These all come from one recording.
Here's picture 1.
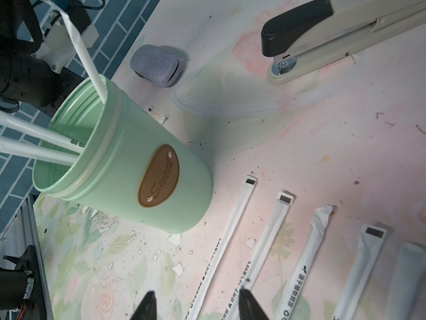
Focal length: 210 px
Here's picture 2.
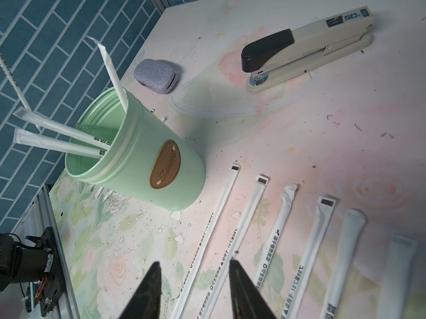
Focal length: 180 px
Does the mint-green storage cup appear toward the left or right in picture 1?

Left

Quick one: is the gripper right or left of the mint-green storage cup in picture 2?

Right

